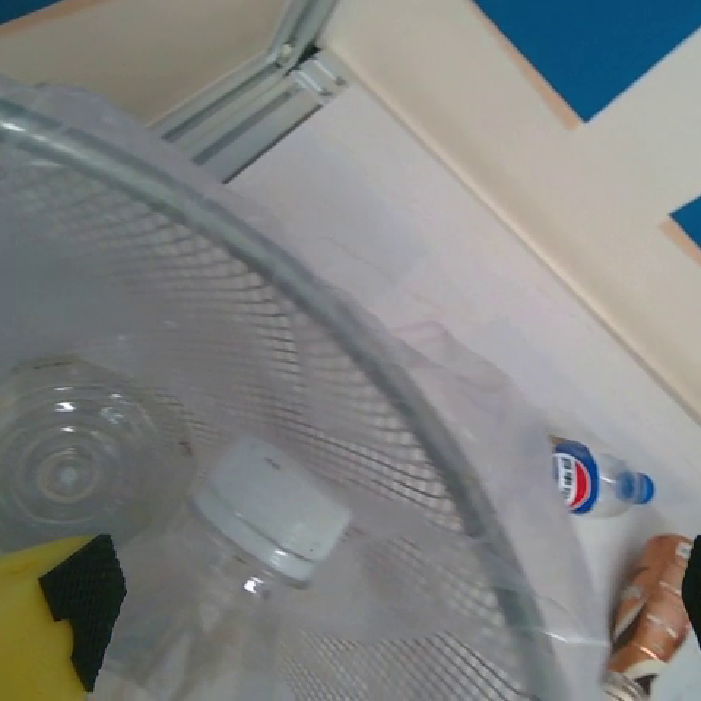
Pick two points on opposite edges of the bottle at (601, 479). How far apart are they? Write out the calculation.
Actual size ≈ 6.0 cm
Edge pixels: (596, 516), (605, 454)
Size in the image = √((605 − 596)² + (516 − 454)²) = 63 px
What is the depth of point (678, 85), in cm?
48.5
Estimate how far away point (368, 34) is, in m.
0.57
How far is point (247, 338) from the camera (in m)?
0.12
